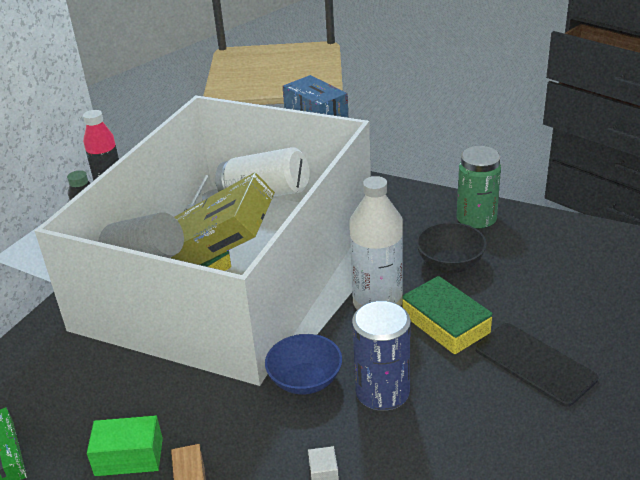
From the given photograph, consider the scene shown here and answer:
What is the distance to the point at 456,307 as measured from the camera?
106.6cm

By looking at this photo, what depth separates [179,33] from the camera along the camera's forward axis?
4.03m

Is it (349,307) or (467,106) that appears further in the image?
(467,106)

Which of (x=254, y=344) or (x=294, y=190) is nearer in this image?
(x=254, y=344)

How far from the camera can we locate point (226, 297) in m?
0.95

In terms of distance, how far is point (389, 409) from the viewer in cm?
96.9

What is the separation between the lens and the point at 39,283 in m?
1.65

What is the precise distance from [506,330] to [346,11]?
355.5 centimetres

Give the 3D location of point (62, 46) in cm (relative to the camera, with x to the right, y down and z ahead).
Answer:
(-49.4, -37.1, 156.1)

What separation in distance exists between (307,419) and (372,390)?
8.7 cm

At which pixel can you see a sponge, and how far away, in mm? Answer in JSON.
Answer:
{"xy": [447, 314], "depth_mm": 1056}

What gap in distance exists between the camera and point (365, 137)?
3.972ft

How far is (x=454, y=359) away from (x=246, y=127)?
0.52 metres

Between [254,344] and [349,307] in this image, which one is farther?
[349,307]

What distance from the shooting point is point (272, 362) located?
1.02 meters

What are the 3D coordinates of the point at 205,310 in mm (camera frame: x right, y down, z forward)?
(-138, 85, 979)

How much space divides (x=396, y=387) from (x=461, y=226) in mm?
346

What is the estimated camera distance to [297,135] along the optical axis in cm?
127.2
